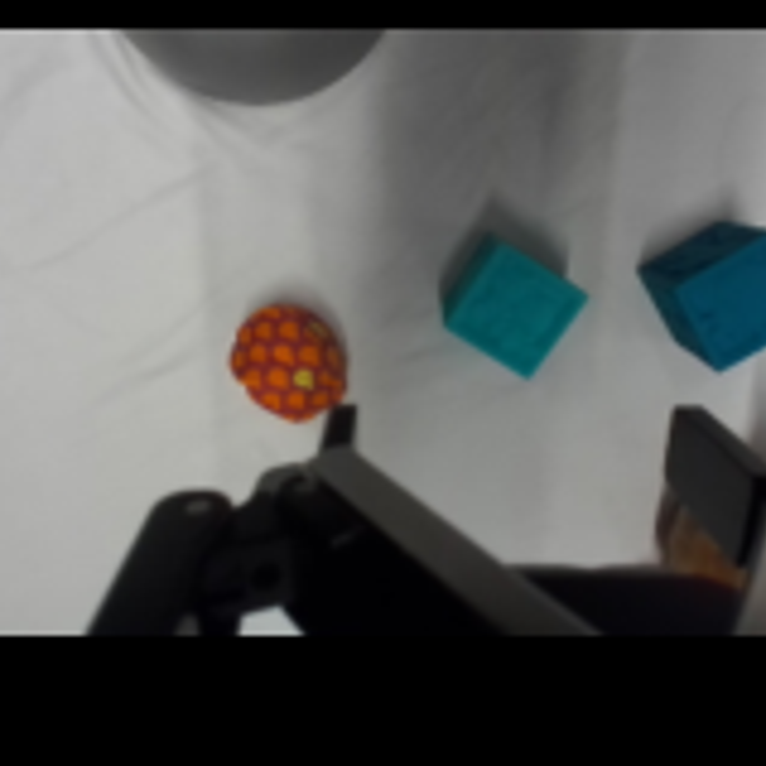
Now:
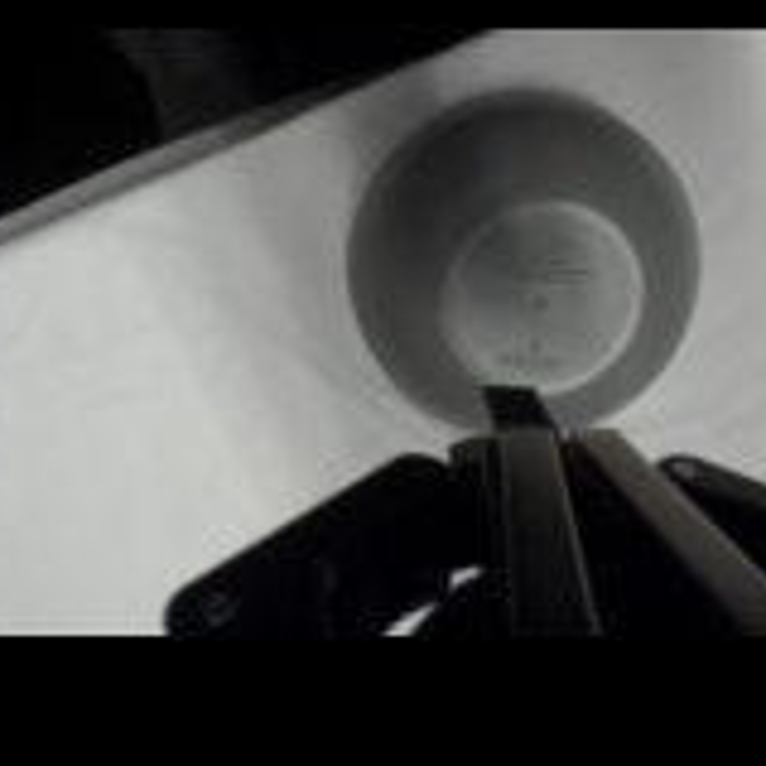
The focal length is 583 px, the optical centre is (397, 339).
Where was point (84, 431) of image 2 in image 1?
out of view
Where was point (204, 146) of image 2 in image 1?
out of view
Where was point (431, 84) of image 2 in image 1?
out of view
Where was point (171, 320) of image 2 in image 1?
out of view
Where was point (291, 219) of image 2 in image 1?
out of view
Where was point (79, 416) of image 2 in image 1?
out of view
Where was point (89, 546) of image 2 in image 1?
out of view
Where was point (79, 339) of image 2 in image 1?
out of view
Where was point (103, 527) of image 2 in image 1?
out of view
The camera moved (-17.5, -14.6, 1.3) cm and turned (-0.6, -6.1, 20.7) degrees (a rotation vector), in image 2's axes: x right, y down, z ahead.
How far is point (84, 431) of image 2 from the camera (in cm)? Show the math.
Match in image 1: out of view, so can't triangulate
Depth ≈ 33.0 cm
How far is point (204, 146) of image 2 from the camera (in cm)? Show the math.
Match in image 1: out of view, so can't triangulate
Depth ≈ 29.3 cm
